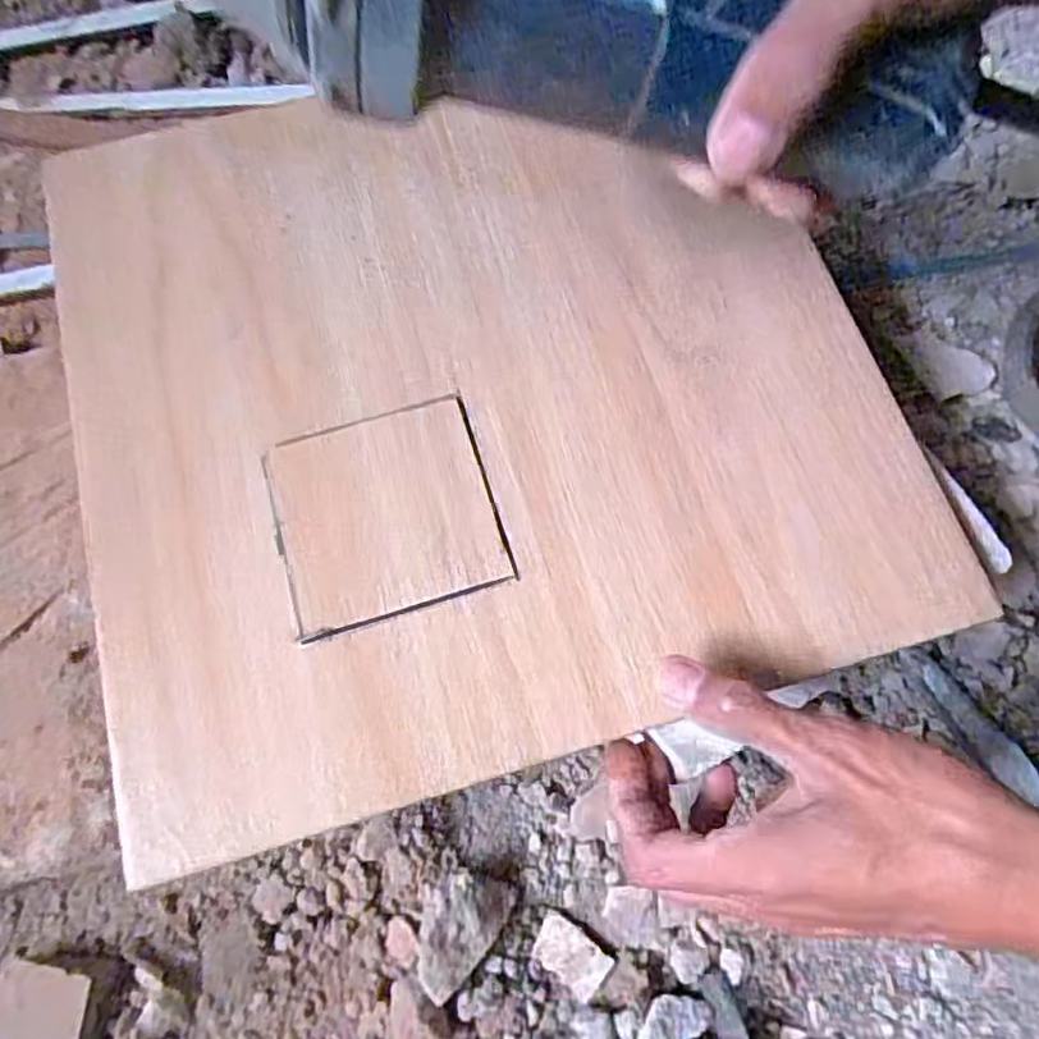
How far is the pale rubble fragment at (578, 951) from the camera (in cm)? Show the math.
Edge pixels: (540, 927), (603, 986)
True size ≈ 4.5 cm
Size in pixels = √((603 - 540)² + (986 - 927)²) = 86 px
Focal length ≈ 740 px
Distance = focal length · true size / size in pixels = 740 · 4.5 / 86 = 38.7 cm
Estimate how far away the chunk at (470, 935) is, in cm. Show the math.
Edge pixels: (503, 881), (434, 1004)
True size ≈ 7.1 cm
Size in pixels = √((503 - 434)² + (1004 - 881)²) = 141 px
Distance = focal length · true size / size in pixels = 740 · 7.1 / 141 = 37.3 cm
